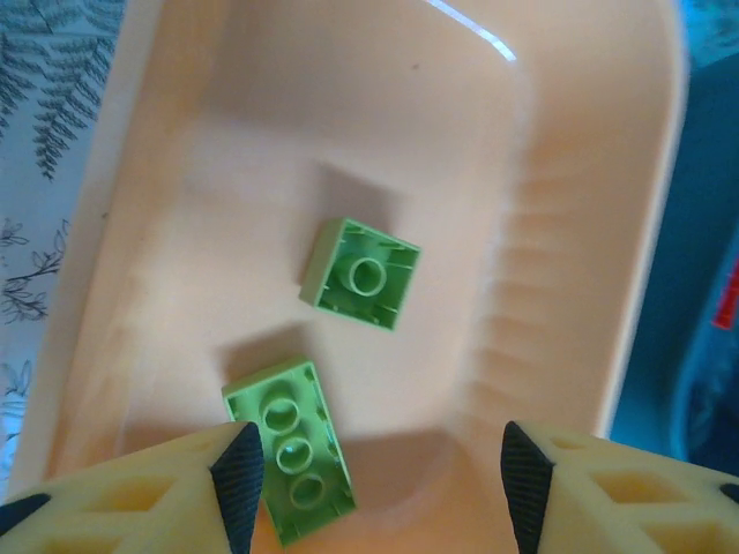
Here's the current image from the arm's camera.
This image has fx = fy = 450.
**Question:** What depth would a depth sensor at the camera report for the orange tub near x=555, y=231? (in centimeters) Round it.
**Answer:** I'd say 18 cm.

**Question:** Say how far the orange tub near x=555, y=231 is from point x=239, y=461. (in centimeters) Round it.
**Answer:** Straight line: 15 cm.

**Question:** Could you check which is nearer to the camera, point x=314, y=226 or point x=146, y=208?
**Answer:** Point x=146, y=208, by the look of it.

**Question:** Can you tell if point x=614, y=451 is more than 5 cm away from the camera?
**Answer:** Yep

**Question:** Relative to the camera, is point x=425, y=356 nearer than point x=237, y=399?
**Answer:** Nope

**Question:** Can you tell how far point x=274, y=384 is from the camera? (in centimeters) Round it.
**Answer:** It's about 16 cm away.

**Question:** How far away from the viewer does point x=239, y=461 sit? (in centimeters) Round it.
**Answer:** Close to 8 cm.

